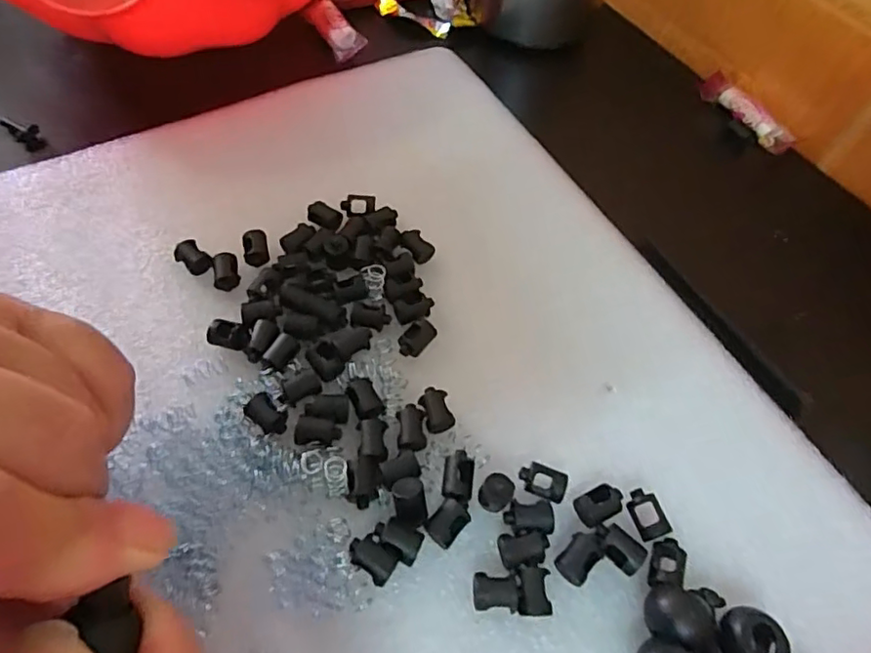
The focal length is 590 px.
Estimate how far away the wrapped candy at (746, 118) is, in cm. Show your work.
Endpoints: (704, 79), (788, 150)
True size ~ 5.9 cm
Size in the image = sqrt((788 - 704)**2 + (150 - 79)**2) = 110 px
Depth = focal length * true size / size in the image = 590 * 5.9 / 110 = 31.6 cm
